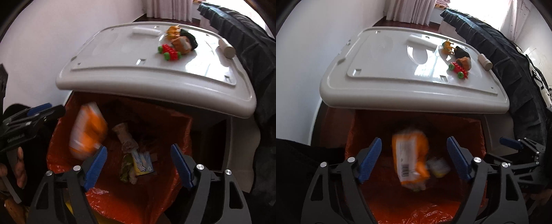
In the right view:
How far is the orange snack packet seen at column 410, row 160 located from the red toy car seen at column 459, row 69? I need it in millimetres. Format: JSON Answer: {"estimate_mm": 277}
Looking at this photo, would you say the orange toy animal seen at column 447, row 46 is nearer to the camera than the red toy car seen at column 459, row 69? Format: JSON Answer: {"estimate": false}
Between the white cylinder seen at column 486, row 62 and the orange snack packet seen at column 410, row 160, which is nearer the lens? Format: JSON Answer: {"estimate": "orange snack packet"}
What's the distance to the point at column 481, row 70 from the camera position? I need it in millimetres. Format: JSON Answer: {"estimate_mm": 361}
distance from camera to the point at column 458, row 104? I need it in millimetres. Format: JSON Answer: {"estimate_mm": 230}
Work out whether the point at column 502, row 144 or the point at column 471, row 87 is the more distant one. Format: JSON Answer: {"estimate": "point at column 471, row 87"}
From the camera, how far is the point at column 493, row 123? I need it in millimetres. Format: JSON Answer: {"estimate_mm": 466}
What's the camera depth reading for the point at column 445, row 95? I need it in millimetres. Format: JSON Answer: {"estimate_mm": 231}
